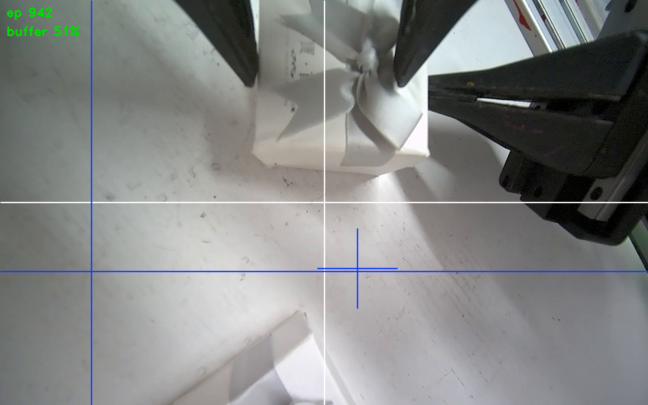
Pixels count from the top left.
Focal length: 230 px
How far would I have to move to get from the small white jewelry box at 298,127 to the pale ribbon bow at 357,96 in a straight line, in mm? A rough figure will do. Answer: Approximately 26 millimeters.
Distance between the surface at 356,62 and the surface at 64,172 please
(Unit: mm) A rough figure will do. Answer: Approximately 139 millimeters.
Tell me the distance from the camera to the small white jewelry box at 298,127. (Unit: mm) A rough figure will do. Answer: Approximately 92 millimeters.
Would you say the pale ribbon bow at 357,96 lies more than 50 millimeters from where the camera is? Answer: Yes.
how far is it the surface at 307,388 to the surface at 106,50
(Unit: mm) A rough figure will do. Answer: Approximately 172 millimeters.
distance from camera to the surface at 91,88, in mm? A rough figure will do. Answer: Approximately 108 millimeters.
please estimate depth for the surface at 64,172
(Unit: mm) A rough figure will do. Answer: Approximately 104 millimeters.
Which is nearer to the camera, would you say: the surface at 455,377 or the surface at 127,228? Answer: The surface at 127,228.
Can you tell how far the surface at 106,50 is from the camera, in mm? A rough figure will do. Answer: Approximately 110 millimeters.
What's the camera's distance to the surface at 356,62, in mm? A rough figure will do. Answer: Approximately 92 millimeters.
